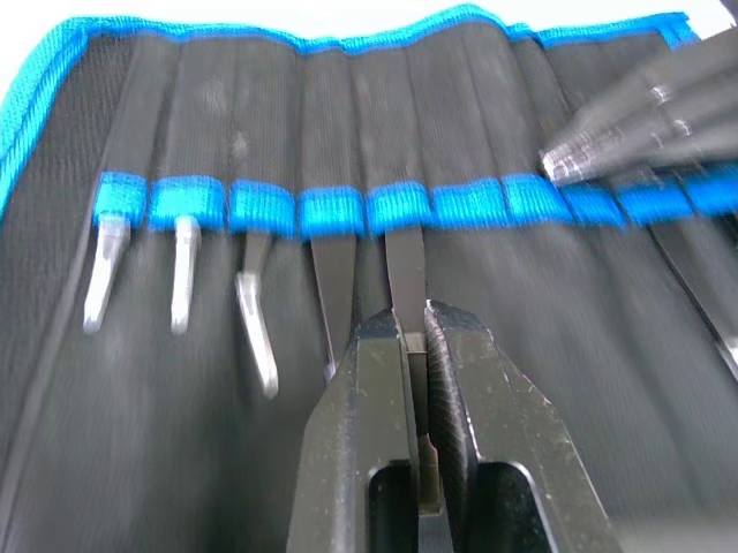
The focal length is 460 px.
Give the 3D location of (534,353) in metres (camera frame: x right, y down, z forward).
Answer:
(0.038, 0.018, 0.105)

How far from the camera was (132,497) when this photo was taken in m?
0.08

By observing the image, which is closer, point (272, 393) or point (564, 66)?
point (272, 393)

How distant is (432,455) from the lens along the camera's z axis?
0.254ft

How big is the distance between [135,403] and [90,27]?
13.1 cm

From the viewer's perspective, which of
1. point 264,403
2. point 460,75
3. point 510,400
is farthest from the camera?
point 460,75

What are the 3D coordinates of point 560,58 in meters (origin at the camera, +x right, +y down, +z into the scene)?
(0.070, -0.079, 0.164)

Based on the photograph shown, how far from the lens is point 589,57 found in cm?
16.2

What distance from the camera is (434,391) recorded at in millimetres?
78

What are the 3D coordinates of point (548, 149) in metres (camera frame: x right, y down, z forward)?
(0.053, -0.037, 0.134)

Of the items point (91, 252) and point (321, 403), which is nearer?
point (321, 403)

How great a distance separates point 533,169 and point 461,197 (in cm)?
2.3

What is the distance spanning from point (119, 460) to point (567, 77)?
0.568 ft

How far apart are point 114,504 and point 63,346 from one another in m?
0.03

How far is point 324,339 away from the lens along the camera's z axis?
0.330 ft

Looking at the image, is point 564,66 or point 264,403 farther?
point 564,66

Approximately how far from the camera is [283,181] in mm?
121

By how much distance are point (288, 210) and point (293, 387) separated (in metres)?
0.04

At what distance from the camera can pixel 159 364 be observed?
0.09m

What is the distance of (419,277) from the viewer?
108mm

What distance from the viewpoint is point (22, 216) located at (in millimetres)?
115

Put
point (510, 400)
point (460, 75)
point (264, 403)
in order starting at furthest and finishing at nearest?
point (460, 75) > point (264, 403) > point (510, 400)
